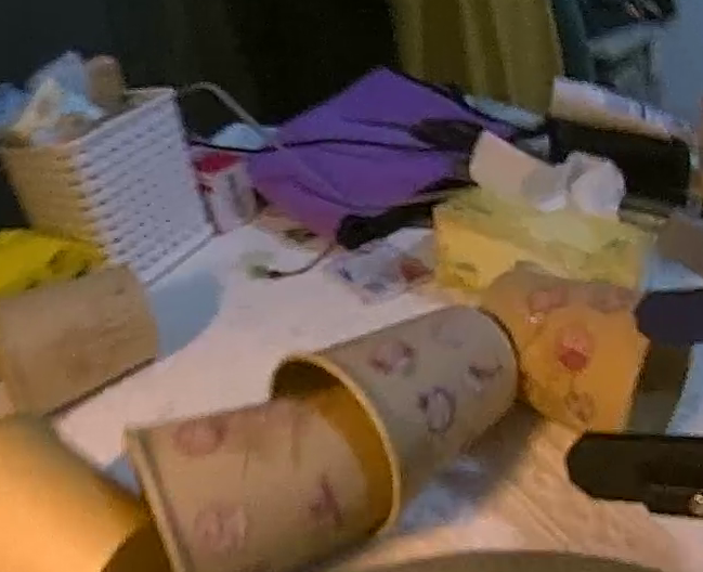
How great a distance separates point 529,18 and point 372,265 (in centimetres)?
92.1

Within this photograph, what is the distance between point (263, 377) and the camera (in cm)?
34.7

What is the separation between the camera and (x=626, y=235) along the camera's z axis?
350 mm

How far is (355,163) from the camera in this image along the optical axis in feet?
1.626

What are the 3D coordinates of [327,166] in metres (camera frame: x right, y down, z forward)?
(-0.015, -0.090, 0.495)

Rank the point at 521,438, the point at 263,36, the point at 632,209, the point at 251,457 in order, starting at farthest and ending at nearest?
the point at 263,36 > the point at 632,209 > the point at 521,438 > the point at 251,457

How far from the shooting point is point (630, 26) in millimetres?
1467

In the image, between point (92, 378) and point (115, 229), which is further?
point (115, 229)

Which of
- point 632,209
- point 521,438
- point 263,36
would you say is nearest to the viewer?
point 521,438

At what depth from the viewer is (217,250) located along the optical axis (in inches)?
18.64

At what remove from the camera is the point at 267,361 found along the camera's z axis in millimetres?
359

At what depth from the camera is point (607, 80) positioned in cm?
137.2

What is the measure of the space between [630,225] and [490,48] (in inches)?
34.80

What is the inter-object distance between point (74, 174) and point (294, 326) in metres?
0.168

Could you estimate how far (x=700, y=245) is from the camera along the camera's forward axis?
33.5cm

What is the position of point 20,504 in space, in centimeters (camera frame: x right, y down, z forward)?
(-11.8, 7.6, 20.6)

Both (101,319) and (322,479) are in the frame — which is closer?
(322,479)

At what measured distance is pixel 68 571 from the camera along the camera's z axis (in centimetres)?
19.2

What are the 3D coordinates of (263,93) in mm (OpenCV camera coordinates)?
(-143, -349, 1157)

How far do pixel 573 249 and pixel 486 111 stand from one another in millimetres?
257

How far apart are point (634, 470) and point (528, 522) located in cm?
9.5

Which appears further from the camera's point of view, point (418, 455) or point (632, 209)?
point (632, 209)

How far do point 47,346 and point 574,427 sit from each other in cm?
25.2
